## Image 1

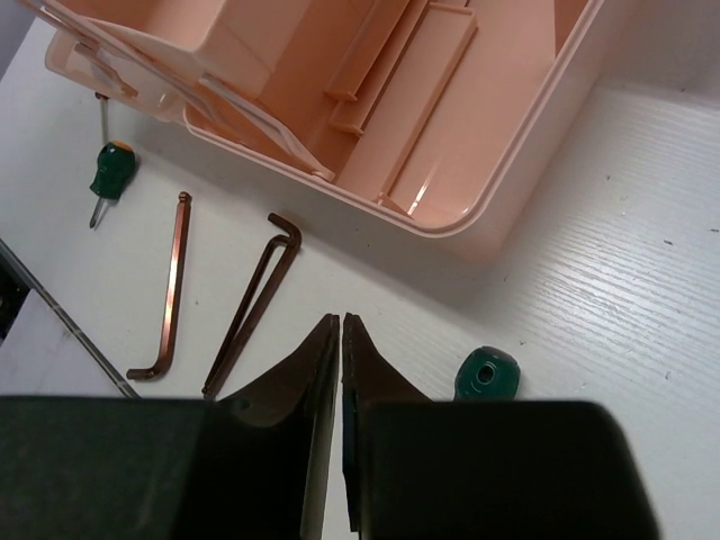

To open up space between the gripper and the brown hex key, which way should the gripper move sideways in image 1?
right

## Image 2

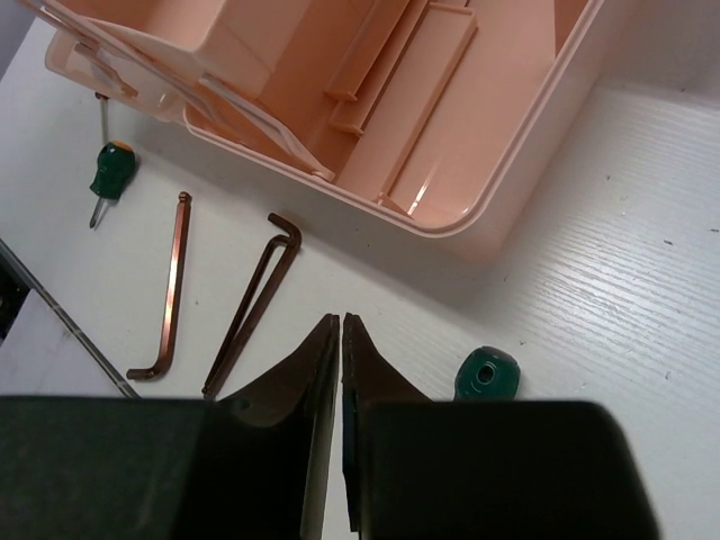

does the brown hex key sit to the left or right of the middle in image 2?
left

